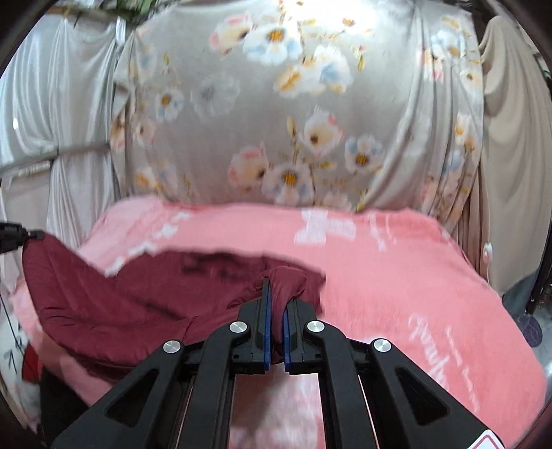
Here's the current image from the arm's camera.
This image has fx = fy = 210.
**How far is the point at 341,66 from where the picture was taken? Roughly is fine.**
approx. 59 cm

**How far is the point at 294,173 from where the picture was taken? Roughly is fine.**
approx. 84 cm

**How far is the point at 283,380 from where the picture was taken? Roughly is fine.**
approx. 26 cm

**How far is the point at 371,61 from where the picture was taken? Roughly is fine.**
approx. 56 cm

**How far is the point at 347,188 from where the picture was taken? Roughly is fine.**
approx. 84 cm

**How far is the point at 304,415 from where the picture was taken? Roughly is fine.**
approx. 21 cm

